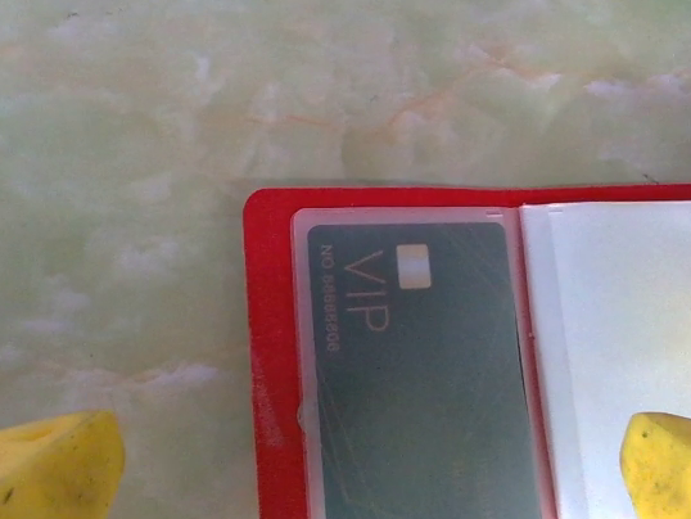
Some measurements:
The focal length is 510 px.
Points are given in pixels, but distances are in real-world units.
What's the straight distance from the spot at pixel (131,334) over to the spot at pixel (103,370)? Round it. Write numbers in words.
one centimetre
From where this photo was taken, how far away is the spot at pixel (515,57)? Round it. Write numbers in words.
fifteen centimetres
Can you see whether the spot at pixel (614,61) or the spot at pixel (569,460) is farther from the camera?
the spot at pixel (614,61)
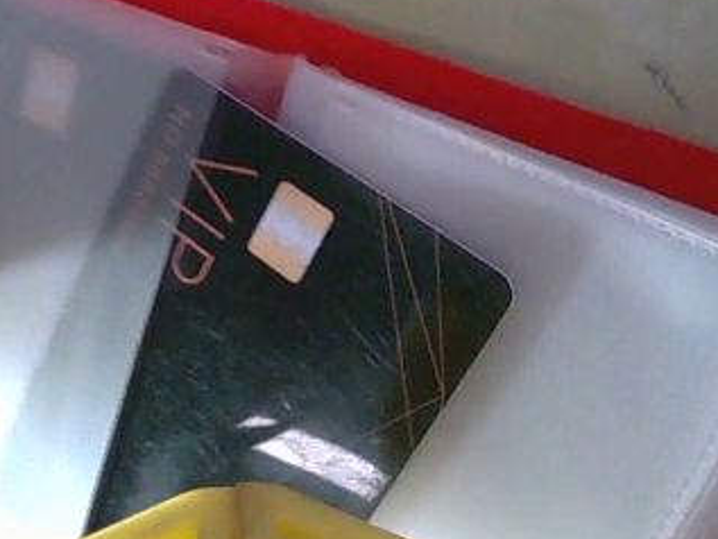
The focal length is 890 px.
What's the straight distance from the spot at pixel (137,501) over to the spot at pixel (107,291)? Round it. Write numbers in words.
three centimetres
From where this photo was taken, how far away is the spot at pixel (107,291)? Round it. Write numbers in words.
thirteen centimetres
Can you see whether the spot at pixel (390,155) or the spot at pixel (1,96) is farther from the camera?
the spot at pixel (1,96)
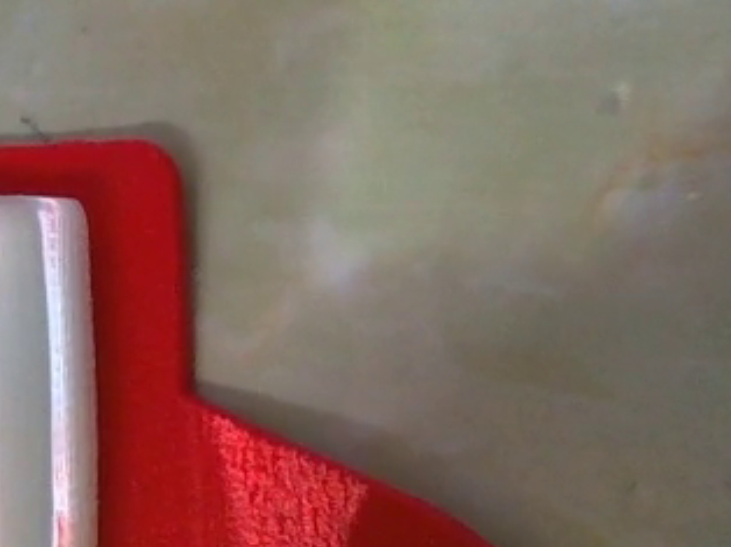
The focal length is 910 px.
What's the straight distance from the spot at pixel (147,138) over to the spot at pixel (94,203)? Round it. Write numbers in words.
one centimetre
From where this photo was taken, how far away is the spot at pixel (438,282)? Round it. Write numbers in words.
nine centimetres
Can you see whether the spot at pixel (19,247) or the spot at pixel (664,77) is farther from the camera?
the spot at pixel (19,247)
